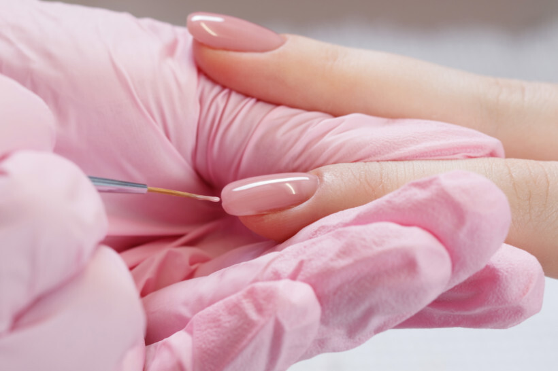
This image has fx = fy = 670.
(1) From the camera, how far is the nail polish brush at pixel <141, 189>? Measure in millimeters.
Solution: 66 mm.
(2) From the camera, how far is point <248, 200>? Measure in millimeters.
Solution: 70 mm.
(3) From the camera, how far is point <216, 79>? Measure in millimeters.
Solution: 77 mm.
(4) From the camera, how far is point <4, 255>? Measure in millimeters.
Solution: 46 mm.
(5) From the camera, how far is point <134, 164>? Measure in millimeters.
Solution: 73 mm.
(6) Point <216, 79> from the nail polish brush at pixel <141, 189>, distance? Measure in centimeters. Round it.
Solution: 2 cm.
